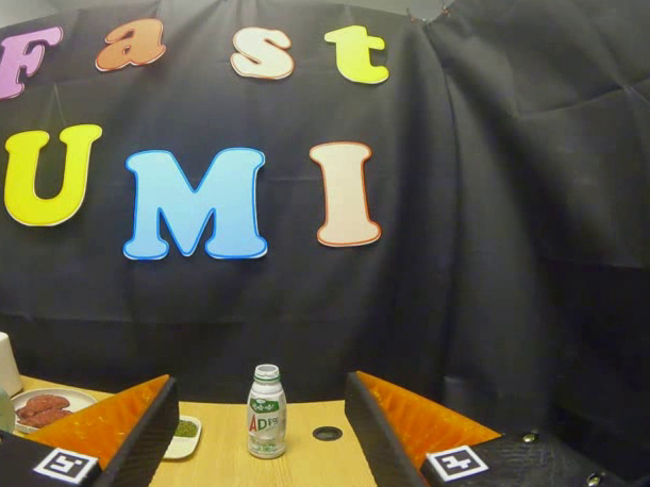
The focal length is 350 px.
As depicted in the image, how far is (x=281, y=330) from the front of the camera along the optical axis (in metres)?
0.802

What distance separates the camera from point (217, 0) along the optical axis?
2.561 ft

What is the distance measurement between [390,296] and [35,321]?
917 millimetres

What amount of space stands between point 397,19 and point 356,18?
150 millimetres

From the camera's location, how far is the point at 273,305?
2.623ft

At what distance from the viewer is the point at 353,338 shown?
838mm

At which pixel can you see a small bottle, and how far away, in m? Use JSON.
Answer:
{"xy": [266, 412], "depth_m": 0.440}

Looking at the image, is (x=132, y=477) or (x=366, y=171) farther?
(x=366, y=171)

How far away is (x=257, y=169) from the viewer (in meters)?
0.799

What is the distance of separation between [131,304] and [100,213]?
0.263m

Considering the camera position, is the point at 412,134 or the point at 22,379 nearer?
the point at 22,379

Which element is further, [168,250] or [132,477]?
[168,250]

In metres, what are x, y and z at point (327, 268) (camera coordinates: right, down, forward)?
(0.006, 0.068, 0.832)

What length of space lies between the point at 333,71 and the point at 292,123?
234 mm

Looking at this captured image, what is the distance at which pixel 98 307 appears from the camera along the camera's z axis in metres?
0.689

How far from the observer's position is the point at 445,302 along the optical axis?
2.774 feet

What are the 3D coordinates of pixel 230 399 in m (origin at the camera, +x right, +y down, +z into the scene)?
(-0.220, 0.446, 0.762)

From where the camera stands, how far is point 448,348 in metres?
0.838
